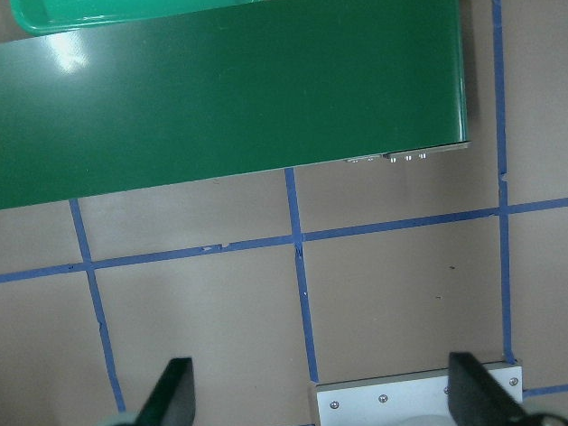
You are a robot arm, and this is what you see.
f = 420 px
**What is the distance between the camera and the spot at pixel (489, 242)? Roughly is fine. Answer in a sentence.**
From the lens, the spot at pixel (489, 242) is about 48 cm away.

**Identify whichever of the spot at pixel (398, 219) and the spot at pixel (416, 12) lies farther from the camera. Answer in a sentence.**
Comparing the spot at pixel (416, 12) and the spot at pixel (398, 219), the more distant object is the spot at pixel (398, 219).

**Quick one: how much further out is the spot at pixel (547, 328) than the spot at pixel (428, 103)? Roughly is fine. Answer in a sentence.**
Measured from the camera, the spot at pixel (547, 328) sits behind the spot at pixel (428, 103) by 12 cm.

